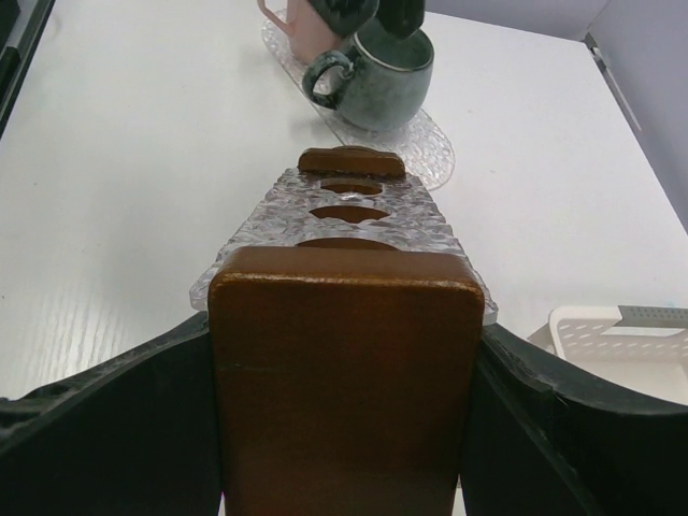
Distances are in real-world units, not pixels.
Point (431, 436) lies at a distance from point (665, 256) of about 52 cm.
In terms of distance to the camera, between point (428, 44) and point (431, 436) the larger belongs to point (428, 44).
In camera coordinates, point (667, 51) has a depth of 60 cm.
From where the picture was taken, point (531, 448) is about 8 cm away.
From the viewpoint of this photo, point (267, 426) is 10 cm away.
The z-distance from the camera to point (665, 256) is 50 cm.
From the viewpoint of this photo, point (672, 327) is 35 cm away.
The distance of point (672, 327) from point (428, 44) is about 32 cm.
